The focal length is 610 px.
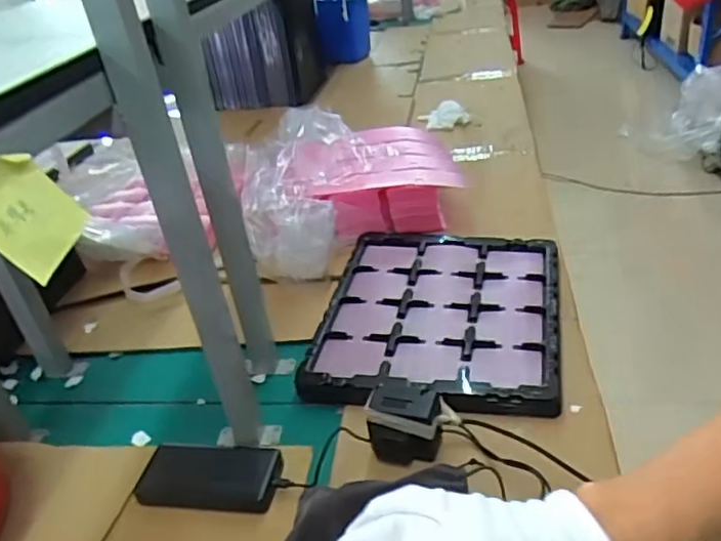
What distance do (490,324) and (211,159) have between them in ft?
1.386

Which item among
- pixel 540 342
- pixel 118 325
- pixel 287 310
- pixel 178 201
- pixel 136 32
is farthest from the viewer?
pixel 118 325

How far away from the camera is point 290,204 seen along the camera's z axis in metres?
0.925

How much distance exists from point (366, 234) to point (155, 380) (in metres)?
0.405

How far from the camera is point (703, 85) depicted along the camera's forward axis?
2.358 m

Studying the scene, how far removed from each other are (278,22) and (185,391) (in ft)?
3.933

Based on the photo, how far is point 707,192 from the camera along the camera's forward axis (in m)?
2.335

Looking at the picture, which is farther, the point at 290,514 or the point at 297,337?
the point at 297,337

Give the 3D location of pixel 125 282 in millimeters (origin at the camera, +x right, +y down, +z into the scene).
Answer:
(-408, 20, 1078)

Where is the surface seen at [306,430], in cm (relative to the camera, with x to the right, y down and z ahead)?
(-6.6, 20.0, 75.9)

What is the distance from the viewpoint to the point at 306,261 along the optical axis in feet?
3.177

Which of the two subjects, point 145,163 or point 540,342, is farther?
point 540,342

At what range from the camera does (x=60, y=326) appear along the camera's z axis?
97.4 cm

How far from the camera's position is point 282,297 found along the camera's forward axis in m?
0.867

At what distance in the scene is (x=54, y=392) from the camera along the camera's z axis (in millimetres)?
870

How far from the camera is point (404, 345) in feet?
2.672

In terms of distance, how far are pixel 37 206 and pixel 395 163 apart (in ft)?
2.530

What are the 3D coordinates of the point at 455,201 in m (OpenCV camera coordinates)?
(0.171, -0.125, 1.084)

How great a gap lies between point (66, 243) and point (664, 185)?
8.103ft

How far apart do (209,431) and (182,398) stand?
0.251ft

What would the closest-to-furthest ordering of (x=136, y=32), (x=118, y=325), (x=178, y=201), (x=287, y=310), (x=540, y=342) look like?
(x=136, y=32), (x=178, y=201), (x=540, y=342), (x=287, y=310), (x=118, y=325)

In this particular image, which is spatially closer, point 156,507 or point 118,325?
point 156,507

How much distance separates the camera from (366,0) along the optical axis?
7.532 ft
